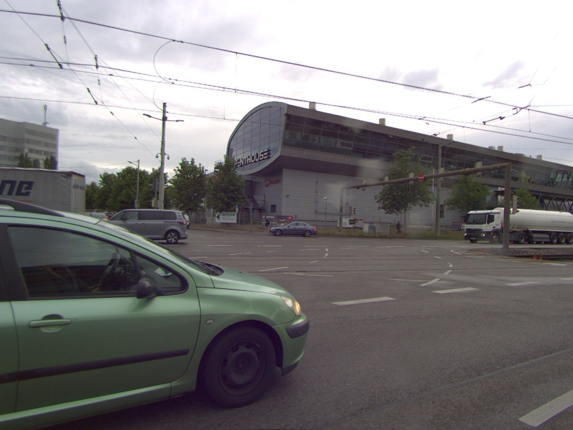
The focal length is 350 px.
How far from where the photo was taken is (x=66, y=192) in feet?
68.2

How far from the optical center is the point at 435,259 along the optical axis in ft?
51.9

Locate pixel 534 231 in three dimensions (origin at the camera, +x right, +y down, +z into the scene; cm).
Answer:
(2480, 156, 3630)

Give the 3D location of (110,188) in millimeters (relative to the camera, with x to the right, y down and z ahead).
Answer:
(-34125, -4888, 67168)

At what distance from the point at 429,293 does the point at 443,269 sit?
5155 mm

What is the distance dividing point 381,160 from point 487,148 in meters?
26.9

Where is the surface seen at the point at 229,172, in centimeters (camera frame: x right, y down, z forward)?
(-735, -519, 4512)

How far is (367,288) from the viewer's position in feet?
26.6

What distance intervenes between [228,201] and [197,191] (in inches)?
317

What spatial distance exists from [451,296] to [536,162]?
292ft

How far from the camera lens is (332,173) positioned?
57.3 m

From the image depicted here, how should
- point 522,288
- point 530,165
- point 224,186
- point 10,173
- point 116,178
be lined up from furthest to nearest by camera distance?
1. point 530,165
2. point 116,178
3. point 224,186
4. point 10,173
5. point 522,288

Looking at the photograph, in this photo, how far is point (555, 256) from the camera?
20.4 m

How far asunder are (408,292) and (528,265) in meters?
10.9

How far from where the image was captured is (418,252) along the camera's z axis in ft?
63.5

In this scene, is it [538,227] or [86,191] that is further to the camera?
[538,227]

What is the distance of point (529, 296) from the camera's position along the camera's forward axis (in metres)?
7.94

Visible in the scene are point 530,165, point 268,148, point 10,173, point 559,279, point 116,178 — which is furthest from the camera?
point 530,165

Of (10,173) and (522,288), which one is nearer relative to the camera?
(522,288)

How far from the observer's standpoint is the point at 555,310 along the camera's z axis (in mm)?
6662

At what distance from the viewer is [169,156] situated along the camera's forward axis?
29.8m

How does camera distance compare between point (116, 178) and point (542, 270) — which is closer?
point (542, 270)

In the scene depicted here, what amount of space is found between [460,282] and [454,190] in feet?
139
